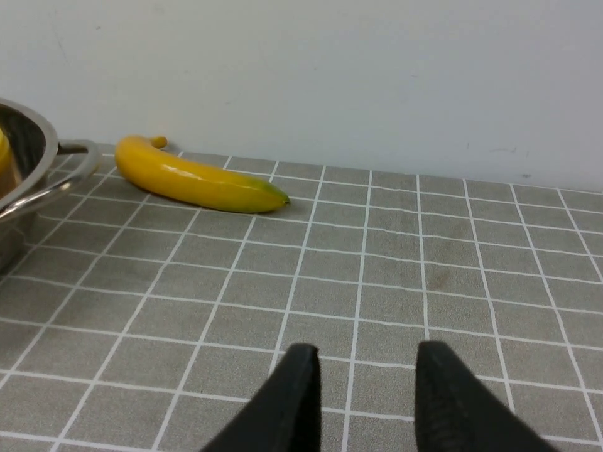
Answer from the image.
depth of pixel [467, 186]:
56.9 centimetres
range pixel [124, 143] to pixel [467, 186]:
33.3 centimetres
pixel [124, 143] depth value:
54.7 centimetres
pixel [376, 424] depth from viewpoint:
31.1 centimetres
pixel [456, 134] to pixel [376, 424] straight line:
34.7 centimetres
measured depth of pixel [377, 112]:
56.6 centimetres
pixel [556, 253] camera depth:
46.6 centimetres
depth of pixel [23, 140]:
46.0 centimetres
